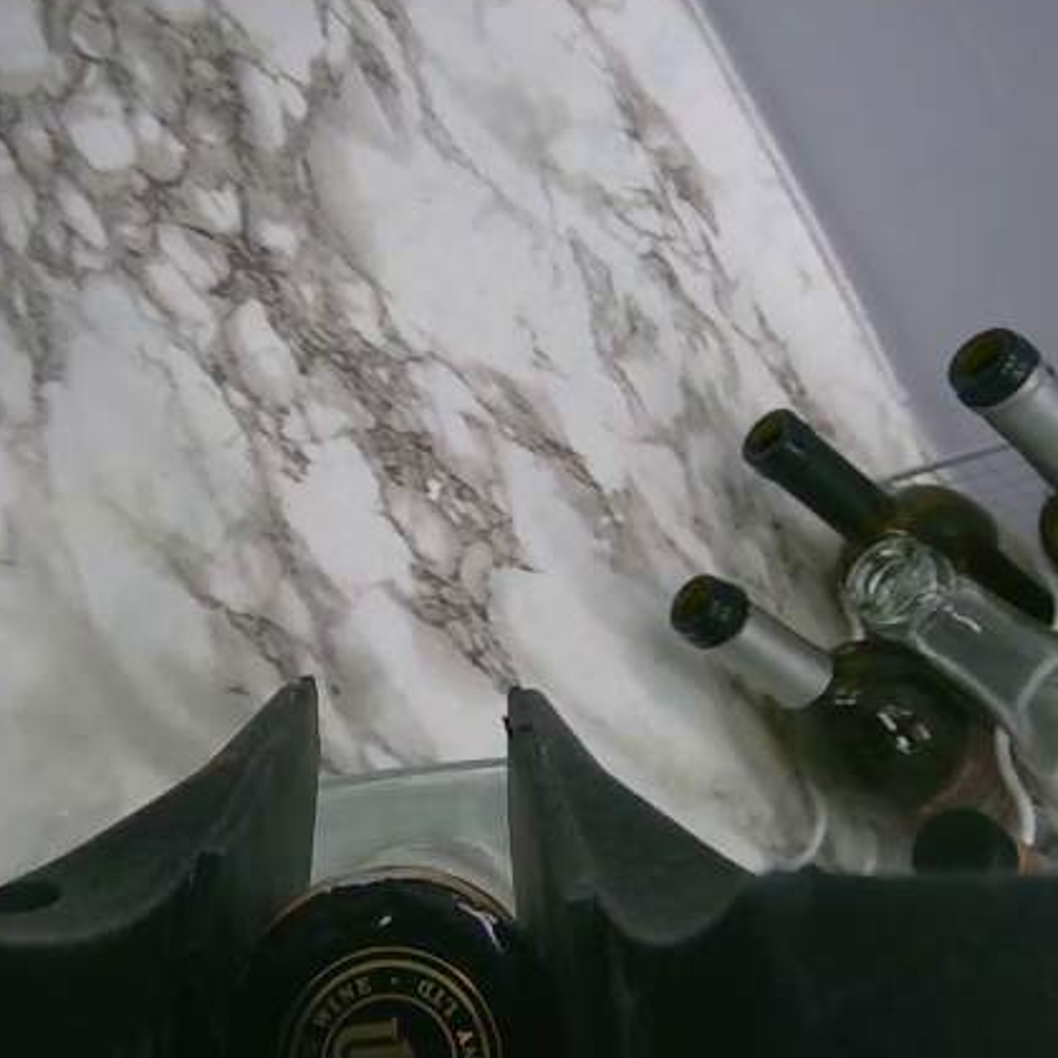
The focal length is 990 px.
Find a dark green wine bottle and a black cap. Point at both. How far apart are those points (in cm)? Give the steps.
Dark green wine bottle: at (869, 511), depth ≈ 44.6 cm
Black cap: at (993, 364), depth ≈ 34.3 cm
Gap in the image plane ≈ 4.4 cm
Depth gap = 44.6 - 34.3 = 10.3 cm
Straight-line distance = √(gap in the image plane² + depth gap²) = √(4.4² + 10.3²) = 11.2 cm
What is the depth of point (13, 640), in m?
0.304
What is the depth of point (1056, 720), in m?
0.346
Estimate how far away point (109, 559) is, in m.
0.323
